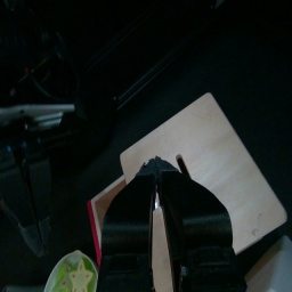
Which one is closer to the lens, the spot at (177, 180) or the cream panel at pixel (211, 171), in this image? spot at (177, 180)
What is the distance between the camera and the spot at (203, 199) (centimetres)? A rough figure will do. 8
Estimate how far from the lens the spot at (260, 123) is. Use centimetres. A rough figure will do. 34
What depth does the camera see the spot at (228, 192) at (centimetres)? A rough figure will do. 20
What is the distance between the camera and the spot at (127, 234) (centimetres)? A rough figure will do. 7
